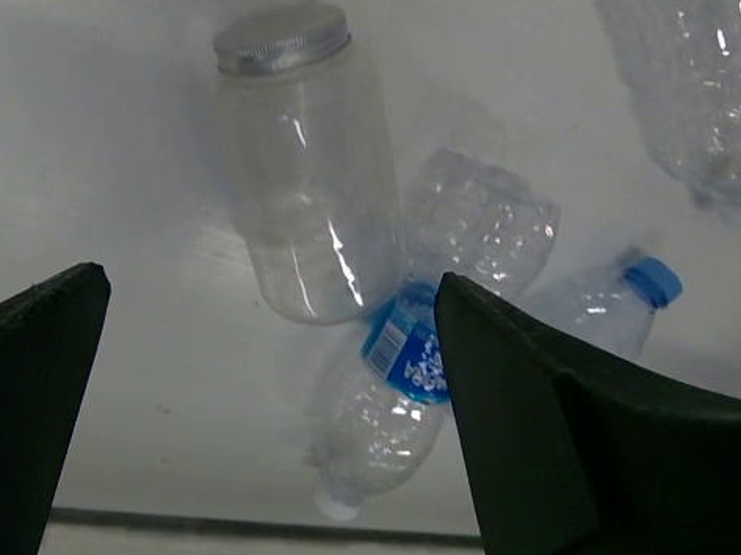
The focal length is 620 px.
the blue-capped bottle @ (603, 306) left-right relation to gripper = right
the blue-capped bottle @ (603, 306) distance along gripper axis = 12.1 centimeters
